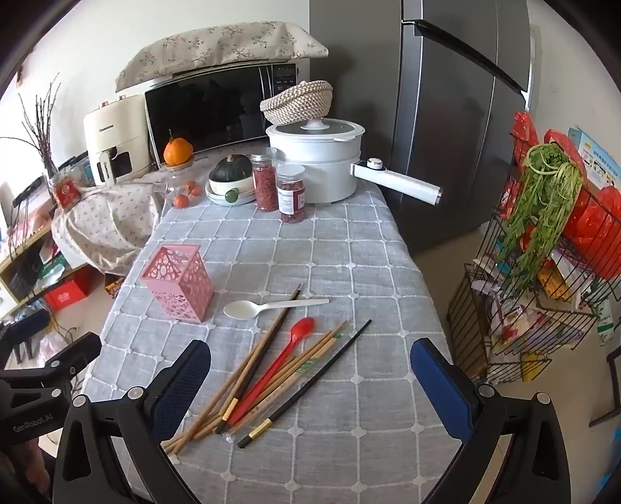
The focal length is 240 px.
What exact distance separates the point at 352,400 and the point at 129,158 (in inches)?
32.93

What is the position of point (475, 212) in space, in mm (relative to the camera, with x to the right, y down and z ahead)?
(751, -278, 893)

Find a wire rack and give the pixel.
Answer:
(543, 279)

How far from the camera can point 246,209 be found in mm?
554

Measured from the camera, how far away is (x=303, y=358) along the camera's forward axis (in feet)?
0.971

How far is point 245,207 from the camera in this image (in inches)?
22.14

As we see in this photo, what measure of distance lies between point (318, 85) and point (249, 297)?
459mm

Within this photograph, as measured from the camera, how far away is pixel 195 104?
0.476 meters

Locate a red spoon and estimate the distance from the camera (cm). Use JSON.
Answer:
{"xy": [289, 349], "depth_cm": 30.6}

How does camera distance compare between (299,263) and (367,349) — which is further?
(299,263)

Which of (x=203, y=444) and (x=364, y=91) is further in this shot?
(x=364, y=91)

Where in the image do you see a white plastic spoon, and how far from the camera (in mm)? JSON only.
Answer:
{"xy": [268, 307], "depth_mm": 346}

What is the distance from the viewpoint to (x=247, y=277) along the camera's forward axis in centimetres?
40.4

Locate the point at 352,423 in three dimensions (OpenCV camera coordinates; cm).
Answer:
(4.7, 17.4, 23.3)

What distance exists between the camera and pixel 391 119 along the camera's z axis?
52.2 cm

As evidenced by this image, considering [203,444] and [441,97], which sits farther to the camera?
[441,97]

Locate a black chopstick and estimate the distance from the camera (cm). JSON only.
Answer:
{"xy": [311, 381], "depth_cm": 27.3}

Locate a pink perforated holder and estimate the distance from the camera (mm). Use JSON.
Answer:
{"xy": [179, 282], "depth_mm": 270}

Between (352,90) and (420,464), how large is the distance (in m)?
0.891

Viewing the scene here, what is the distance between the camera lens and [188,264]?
0.945ft

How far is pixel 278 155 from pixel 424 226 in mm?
564

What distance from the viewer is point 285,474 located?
19.0 cm
